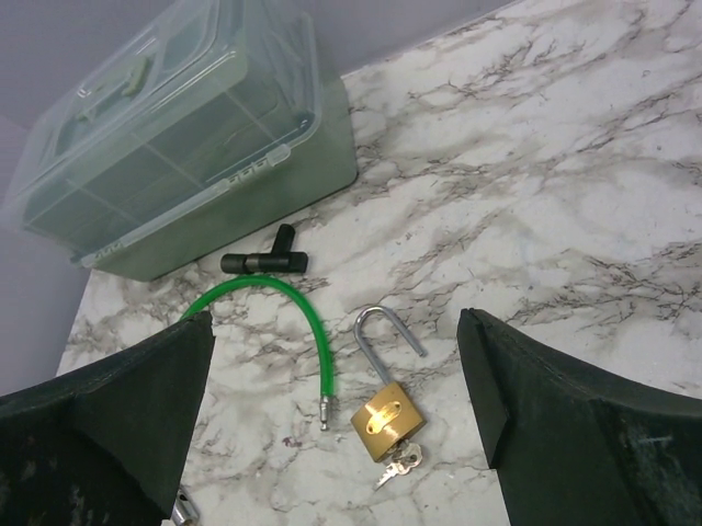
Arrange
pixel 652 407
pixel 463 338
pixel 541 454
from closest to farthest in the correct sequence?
pixel 652 407
pixel 541 454
pixel 463 338

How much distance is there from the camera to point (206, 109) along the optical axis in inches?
15.85

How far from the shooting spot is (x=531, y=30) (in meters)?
0.480

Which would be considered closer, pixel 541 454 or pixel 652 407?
pixel 652 407

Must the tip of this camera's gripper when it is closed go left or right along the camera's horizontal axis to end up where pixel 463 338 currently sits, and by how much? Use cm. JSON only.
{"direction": "right", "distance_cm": 4.5}

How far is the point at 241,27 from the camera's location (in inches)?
15.01

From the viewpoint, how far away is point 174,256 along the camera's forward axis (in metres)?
0.607

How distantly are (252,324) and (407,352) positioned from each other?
21.1cm

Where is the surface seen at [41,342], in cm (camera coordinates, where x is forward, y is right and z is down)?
(75.1, -55.4, 13.5)

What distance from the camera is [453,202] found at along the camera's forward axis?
0.442 m

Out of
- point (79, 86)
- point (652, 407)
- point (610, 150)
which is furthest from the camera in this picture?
point (79, 86)

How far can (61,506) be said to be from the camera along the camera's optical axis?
0.074m

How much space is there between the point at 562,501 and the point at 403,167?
0.446 metres

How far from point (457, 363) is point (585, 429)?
313mm

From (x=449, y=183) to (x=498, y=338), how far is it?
14.18 inches

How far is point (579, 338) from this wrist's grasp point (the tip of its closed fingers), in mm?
261

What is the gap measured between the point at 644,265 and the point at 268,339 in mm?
377

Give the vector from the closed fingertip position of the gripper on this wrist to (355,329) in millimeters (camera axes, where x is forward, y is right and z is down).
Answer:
(286, 7, 44)

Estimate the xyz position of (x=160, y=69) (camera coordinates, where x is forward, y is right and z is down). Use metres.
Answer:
(0.433, -0.197, -0.200)

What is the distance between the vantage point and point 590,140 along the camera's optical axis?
391mm

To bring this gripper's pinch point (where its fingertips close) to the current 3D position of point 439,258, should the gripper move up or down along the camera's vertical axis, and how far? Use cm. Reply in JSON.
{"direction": "up", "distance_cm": 2.7}

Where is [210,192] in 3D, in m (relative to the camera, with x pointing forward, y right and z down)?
(0.477, -0.161, -0.082)

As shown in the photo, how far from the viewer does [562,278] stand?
357 mm

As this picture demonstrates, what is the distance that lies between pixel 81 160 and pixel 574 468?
52.2 cm

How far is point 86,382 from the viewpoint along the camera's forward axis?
3.38 inches

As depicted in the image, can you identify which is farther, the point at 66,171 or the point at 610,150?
the point at 66,171

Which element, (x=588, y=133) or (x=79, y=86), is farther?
(x=79, y=86)
